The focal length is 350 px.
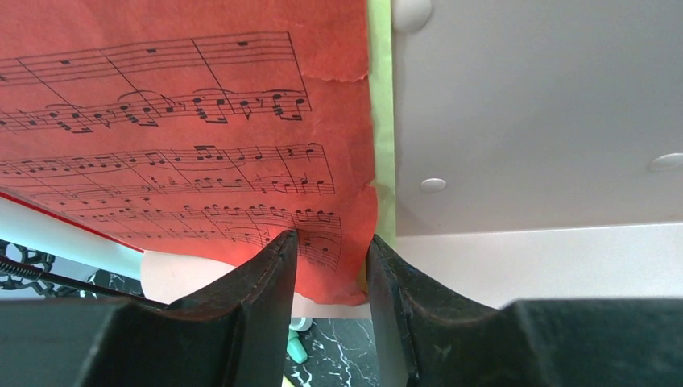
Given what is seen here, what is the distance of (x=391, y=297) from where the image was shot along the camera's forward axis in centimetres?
8.0

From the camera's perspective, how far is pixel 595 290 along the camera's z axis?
13.2 cm

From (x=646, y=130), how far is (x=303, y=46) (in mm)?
86

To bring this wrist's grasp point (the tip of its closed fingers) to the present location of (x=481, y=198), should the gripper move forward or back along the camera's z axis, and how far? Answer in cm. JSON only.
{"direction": "back", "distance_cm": 2.8}

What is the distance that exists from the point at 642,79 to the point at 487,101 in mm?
30

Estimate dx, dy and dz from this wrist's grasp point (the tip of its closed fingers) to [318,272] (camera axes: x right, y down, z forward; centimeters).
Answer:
(-0.5, 1.6, 0.5)

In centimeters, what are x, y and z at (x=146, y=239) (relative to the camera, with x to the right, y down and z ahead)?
(-9.5, 2.2, 17.5)

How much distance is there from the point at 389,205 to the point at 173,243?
116 mm

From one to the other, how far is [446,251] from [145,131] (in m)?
0.123

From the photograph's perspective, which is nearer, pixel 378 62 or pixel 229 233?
pixel 378 62

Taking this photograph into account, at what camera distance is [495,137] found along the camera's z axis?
0.091 metres

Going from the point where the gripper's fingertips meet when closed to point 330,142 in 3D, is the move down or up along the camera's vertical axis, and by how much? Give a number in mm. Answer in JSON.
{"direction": "up", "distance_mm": 32}

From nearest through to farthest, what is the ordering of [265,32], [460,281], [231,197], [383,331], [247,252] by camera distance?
[265,32]
[383,331]
[231,197]
[460,281]
[247,252]

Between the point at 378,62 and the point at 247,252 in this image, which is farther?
the point at 247,252

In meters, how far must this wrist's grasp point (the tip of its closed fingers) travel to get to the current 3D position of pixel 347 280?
0.020

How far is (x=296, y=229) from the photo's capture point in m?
0.141

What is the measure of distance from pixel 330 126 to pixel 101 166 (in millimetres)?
82

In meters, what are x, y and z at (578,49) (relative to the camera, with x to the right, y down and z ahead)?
(0.047, -0.028, 0.066)

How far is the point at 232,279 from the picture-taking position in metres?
0.091

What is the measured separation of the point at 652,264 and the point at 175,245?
0.206 m

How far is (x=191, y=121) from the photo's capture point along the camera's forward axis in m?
0.092

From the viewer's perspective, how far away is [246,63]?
0.240ft

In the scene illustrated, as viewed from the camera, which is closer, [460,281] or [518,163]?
[518,163]

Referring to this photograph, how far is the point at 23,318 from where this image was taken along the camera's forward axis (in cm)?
3.2

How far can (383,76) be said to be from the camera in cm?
7.3

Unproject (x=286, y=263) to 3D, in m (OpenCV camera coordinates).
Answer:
(-0.016, 0.022, 0.116)

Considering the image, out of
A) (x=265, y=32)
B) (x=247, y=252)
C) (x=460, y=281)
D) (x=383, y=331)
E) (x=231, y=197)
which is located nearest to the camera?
(x=265, y=32)
